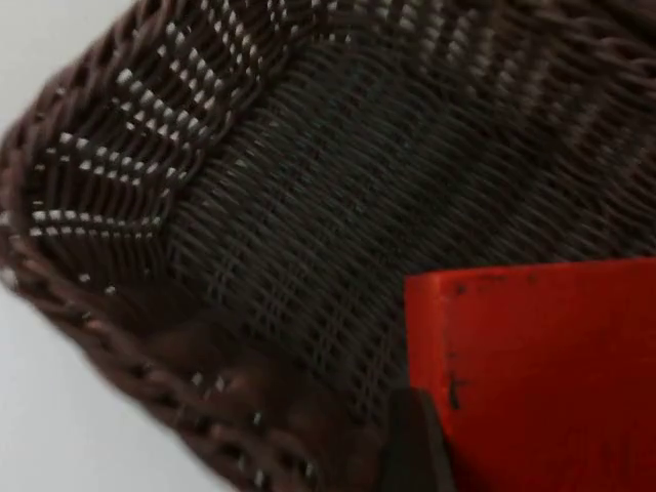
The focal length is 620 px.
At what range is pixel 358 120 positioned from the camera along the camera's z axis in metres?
0.255

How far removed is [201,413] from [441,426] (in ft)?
0.324

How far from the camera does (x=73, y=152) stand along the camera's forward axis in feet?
0.679

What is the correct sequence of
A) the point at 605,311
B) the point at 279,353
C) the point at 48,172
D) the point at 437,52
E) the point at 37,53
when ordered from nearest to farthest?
1. the point at 605,311
2. the point at 48,172
3. the point at 279,353
4. the point at 437,52
5. the point at 37,53

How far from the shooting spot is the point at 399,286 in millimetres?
240

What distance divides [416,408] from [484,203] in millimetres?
159

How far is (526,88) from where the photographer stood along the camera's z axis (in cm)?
23.8

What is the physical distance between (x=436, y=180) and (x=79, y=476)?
0.177 metres

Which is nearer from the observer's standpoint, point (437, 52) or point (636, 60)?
point (636, 60)

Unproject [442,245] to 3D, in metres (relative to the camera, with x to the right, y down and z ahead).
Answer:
(0.045, -0.007, 0.244)

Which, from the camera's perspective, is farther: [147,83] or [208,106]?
[208,106]

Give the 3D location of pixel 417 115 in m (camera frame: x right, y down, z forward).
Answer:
(0.037, -0.061, 0.256)

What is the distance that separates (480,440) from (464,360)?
13 mm

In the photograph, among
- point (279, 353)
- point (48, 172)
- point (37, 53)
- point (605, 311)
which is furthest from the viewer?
point (37, 53)

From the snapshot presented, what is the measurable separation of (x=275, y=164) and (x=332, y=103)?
1.40 inches

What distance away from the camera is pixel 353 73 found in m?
0.260

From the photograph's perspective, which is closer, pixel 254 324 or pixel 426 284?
pixel 426 284

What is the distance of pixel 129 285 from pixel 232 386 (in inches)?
2.13

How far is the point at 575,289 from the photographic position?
0.102 m

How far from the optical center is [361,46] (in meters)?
0.262

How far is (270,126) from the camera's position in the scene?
0.255m

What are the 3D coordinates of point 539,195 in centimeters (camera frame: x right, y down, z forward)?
(8.4, -2.7, 24.9)

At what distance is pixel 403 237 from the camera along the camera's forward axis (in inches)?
9.63
